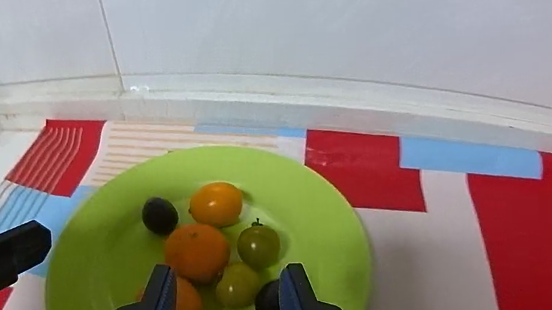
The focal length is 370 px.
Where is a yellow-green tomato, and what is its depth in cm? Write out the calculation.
Pixel: (237, 288)
Opposite edges: (221, 278), (255, 295)
Size in pixels = √((255 - 221)² + (295 - 278)²) = 38 px
True size ≈ 2.3 cm
Depth = focal length · true size / size in pixels = 370 · 2.3 / 38 = 22.4 cm
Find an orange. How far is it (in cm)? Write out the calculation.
Pixel: (197, 251)
Opposite edges: (173, 231), (221, 271)
Size in pixels = √((221 - 173)² + (271 - 231)²) = 62 px
True size ≈ 4.0 cm
Depth = focal length · true size / size in pixels = 370 · 4.0 / 62 = 23.9 cm
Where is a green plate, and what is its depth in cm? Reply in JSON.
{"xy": [103, 256], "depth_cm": 25.3}
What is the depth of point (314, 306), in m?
0.094
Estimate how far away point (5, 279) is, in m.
0.108
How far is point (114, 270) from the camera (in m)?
0.248
